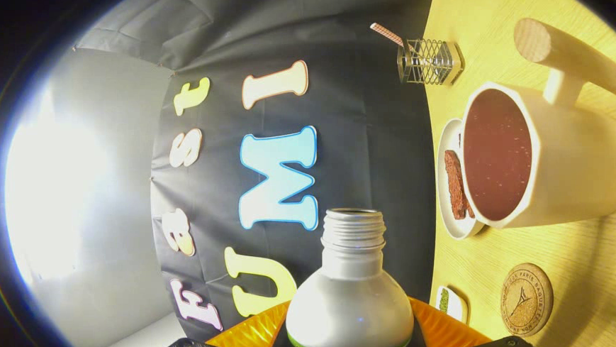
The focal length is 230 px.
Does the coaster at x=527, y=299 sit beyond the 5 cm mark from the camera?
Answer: Yes.
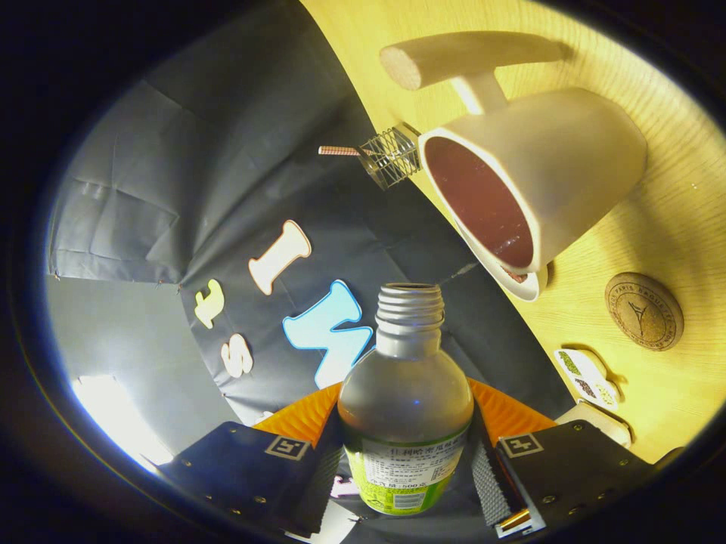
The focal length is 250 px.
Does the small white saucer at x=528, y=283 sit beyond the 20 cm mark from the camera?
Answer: Yes.
